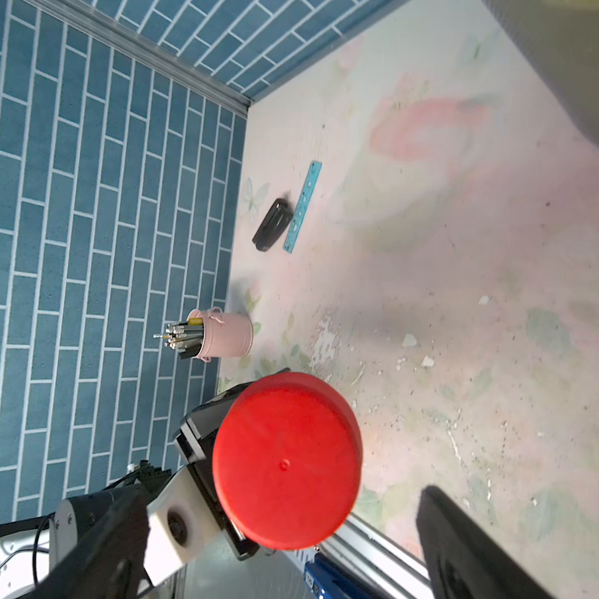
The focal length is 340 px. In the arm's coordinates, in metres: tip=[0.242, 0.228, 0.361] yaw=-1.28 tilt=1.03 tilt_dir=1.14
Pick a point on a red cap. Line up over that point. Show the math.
Red cap: at (287, 454)
Spot straight below the gripper: (576, 407)
Gap right in the picture ~ -0.035 m
Gap up in the picture ~ 0.000 m
Picture right, in the arm's axes = (cos(yaw), sin(yaw)) = (cos(-1.28), sin(-1.28)) = (0.287, -0.958)
Picture up, in the arm's axes = (-sin(yaw), cos(yaw)) = (0.958, 0.287)
Move = gap right * picture right + gap up * picture up = -0.035 * (0.287, -0.958) + 0.000 * (0.958, 0.287) = (-0.010, 0.034) m
Goal = tip + move = (0.242, 0.228) + (-0.010, 0.034) = (0.232, 0.262) m
Length of the move = sqrt((-0.010)**2 + 0.034**2) = 0.035 m
Already lined up (within 0.02 m)? 0.035 >= 0.02, so no
